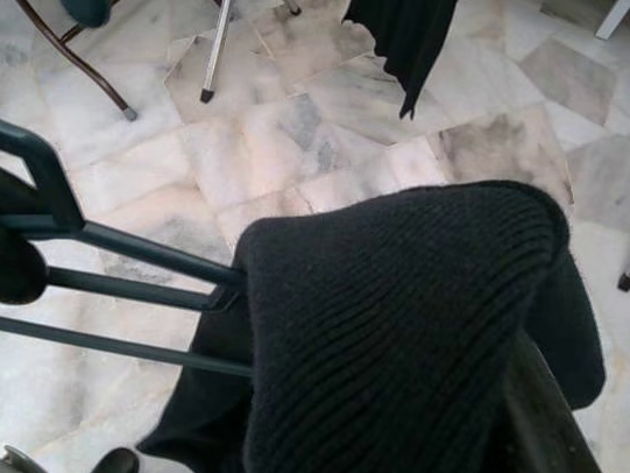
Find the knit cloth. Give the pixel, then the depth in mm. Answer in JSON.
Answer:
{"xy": [406, 317], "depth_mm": 68}

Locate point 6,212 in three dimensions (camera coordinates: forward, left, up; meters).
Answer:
(0.135, 0.089, 0.007)

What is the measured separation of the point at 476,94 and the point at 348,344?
130.3 centimetres

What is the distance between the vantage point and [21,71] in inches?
45.11

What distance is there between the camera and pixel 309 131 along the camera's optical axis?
113.3 centimetres

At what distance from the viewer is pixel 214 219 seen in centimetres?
99.7

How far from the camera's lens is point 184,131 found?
110.1 cm

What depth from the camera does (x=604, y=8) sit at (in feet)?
4.808

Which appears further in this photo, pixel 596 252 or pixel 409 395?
pixel 596 252

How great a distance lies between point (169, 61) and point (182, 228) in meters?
0.504

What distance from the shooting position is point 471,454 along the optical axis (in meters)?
0.070

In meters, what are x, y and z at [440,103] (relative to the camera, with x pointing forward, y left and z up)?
(1.214, -0.328, 0.347)

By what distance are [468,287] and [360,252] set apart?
0.62 inches

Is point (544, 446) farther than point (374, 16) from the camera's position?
No

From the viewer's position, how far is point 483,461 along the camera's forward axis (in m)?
0.074

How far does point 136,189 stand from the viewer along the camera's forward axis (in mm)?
1016

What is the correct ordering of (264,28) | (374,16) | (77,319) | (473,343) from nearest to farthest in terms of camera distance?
(473,343) → (77,319) → (374,16) → (264,28)

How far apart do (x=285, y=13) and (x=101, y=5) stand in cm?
134.5
